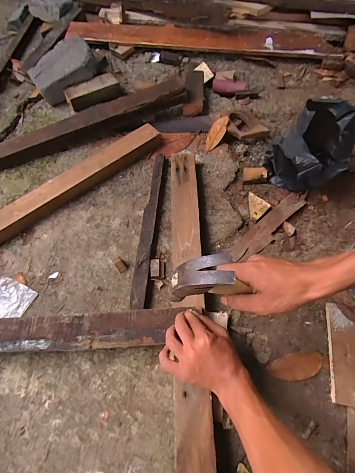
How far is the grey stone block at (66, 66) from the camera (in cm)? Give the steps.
Edge pixels: (38, 90), (89, 48)
Physical size ≈ 20.2 cm
Size in the image = √((89 - 38)² + (90 - 48)²) = 66 px
Focal length ≈ 280 px
Depth = focal length × physical size / size in the image = 280 × 20.2 / 66 = 85.7 cm
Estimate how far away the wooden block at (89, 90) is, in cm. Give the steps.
Edge pixels: (66, 102), (119, 82)
Physical size ≈ 16.8 cm
Size in the image = √((119 - 66)² + (102 - 82)²) = 57 px
Depth = focal length × physical size / size in the image = 280 × 16.8 / 57 = 82.5 cm
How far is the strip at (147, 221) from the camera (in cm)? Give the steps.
Edge pixels: (158, 154), (136, 309)
Physical size ≈ 35.6 cm
Size in the image = √((158 - 136)² + (309 - 154)²) = 157 px
Depth = focal length × physical size / size in the image = 280 × 35.6 / 157 = 63.5 cm
